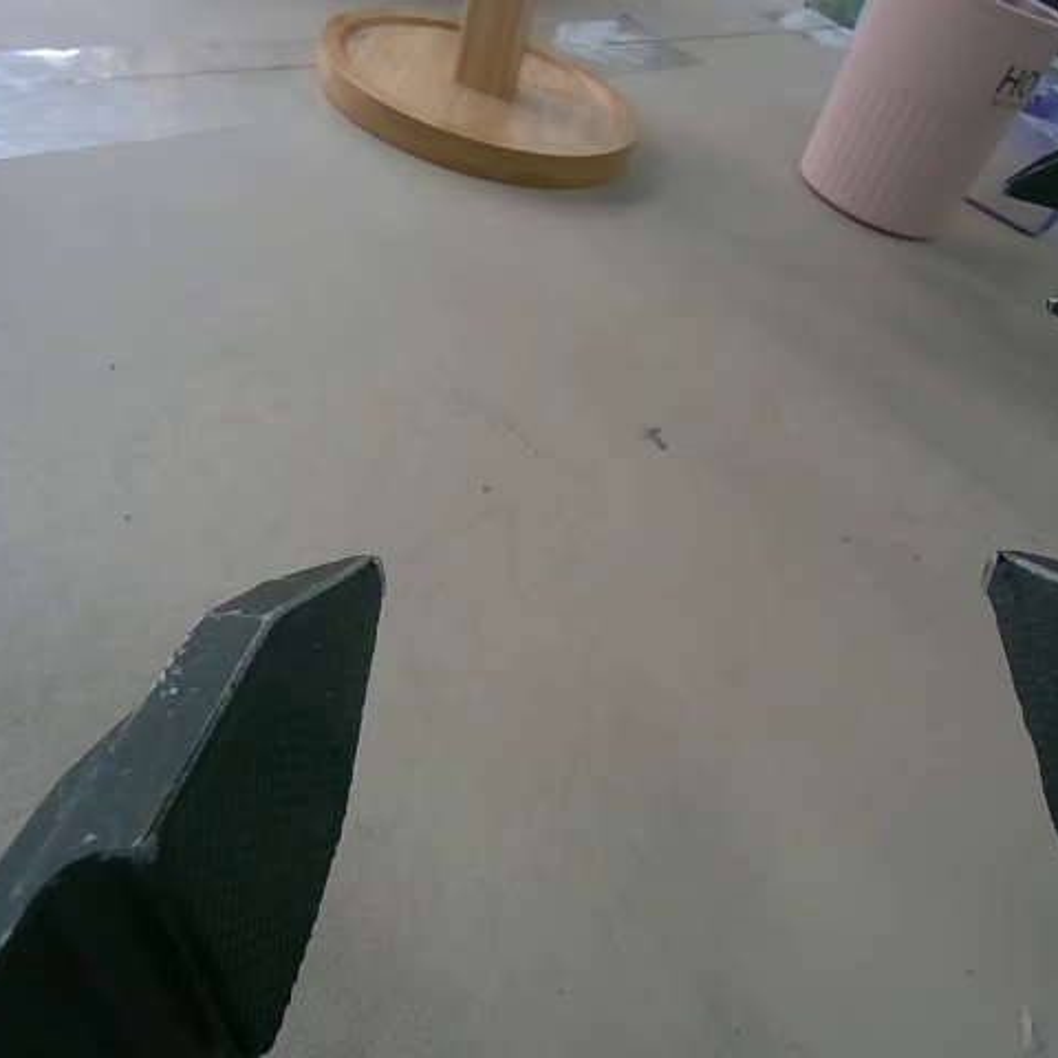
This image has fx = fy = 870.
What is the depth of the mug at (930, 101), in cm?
37.5
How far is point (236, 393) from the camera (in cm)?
19.8
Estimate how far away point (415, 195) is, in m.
0.29
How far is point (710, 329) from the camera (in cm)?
28.6
